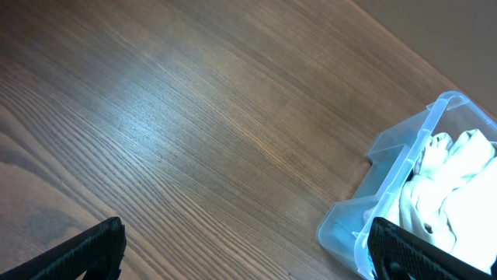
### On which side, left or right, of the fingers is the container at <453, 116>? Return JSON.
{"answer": "right"}

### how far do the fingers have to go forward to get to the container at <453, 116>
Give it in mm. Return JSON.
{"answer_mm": 260}

